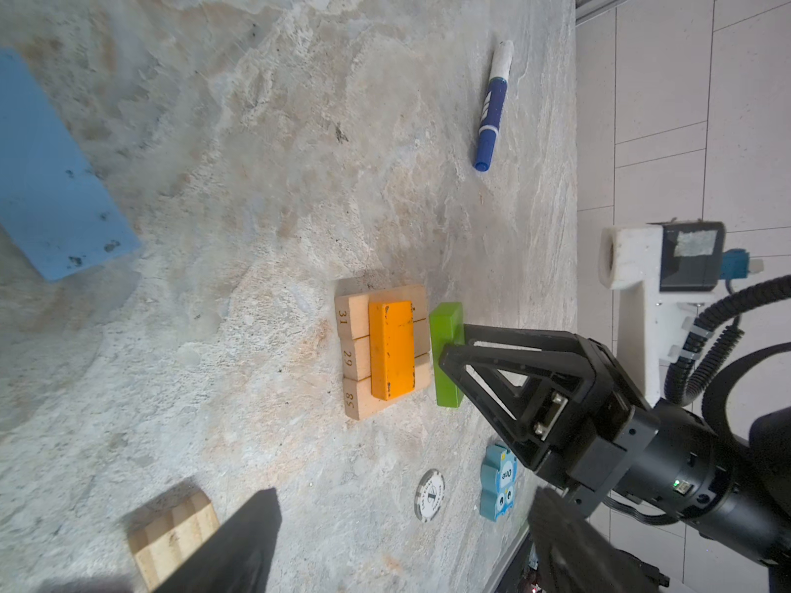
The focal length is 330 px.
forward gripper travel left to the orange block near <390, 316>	0.124 meters
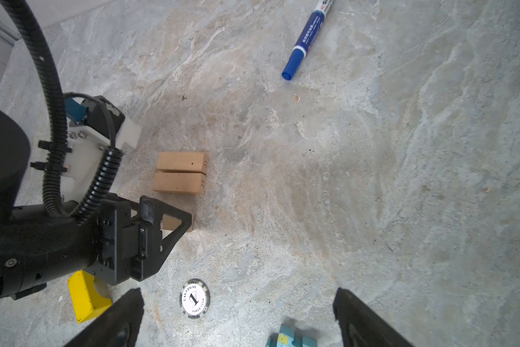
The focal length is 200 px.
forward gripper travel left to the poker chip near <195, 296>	0.097 meters
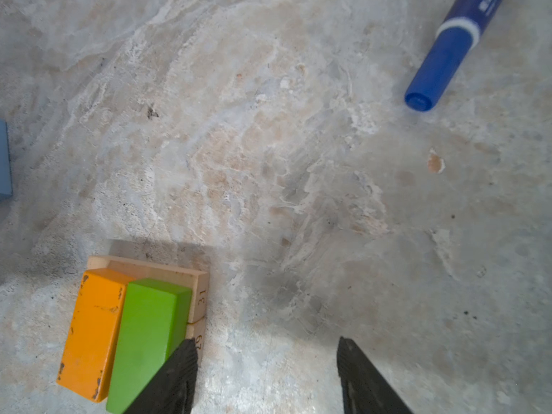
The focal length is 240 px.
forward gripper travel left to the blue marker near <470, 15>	0.075 meters
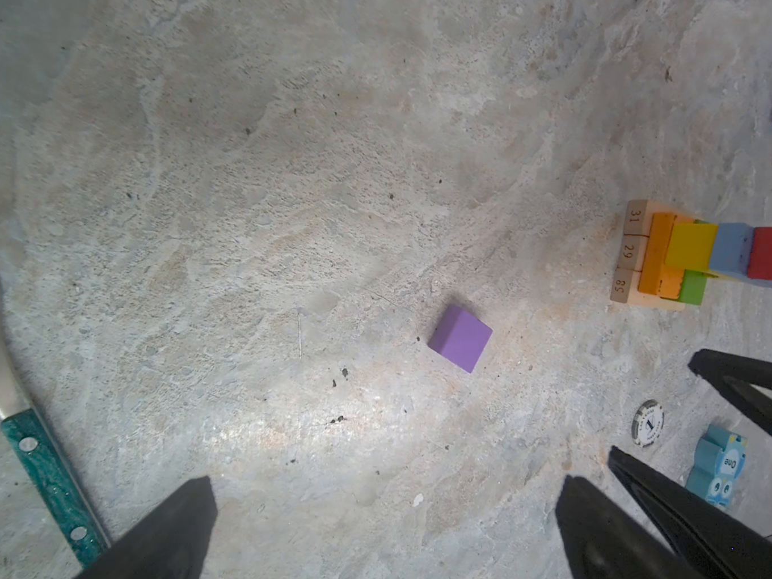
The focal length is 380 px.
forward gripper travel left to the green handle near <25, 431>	0.056 meters
